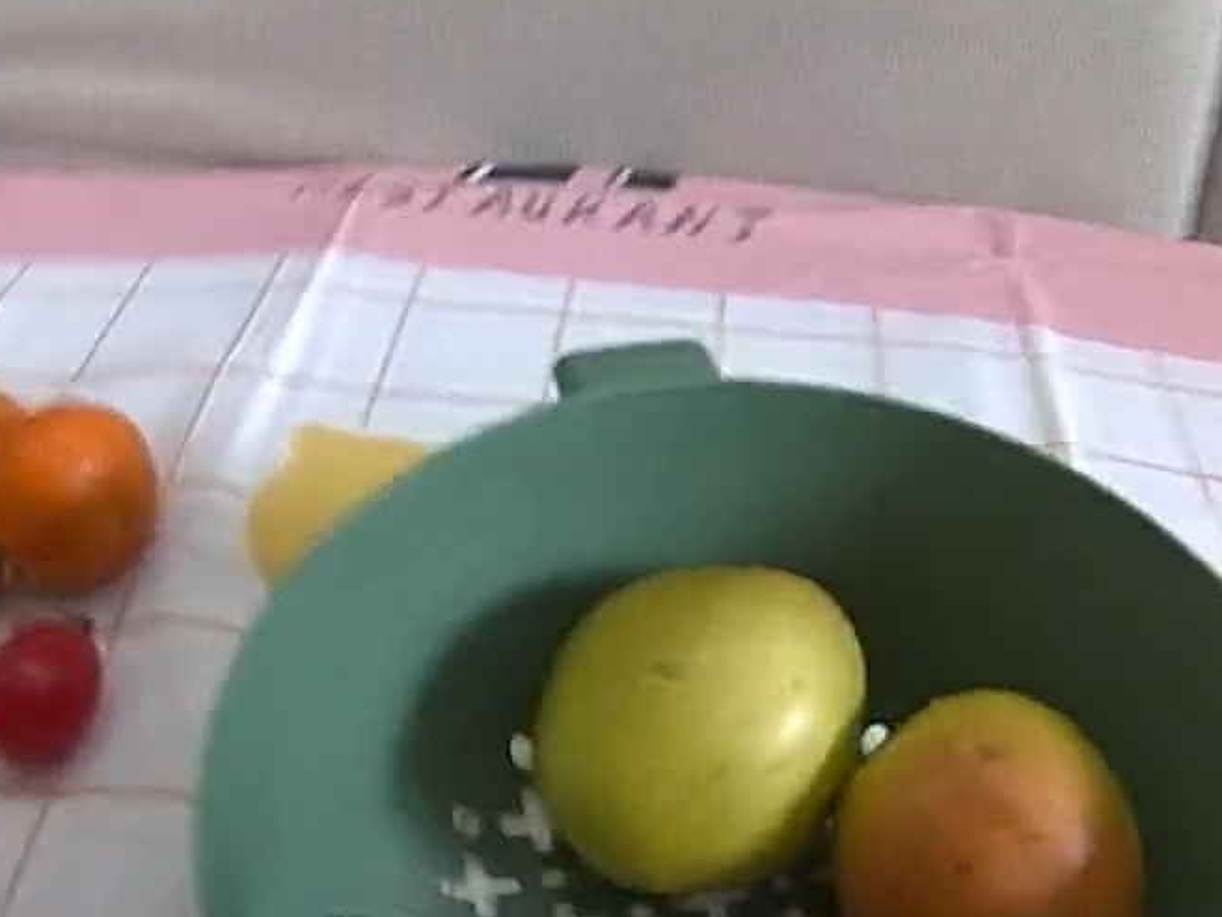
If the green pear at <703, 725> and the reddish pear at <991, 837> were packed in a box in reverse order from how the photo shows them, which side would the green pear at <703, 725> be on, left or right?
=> Right
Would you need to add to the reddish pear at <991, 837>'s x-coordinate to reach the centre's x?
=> No
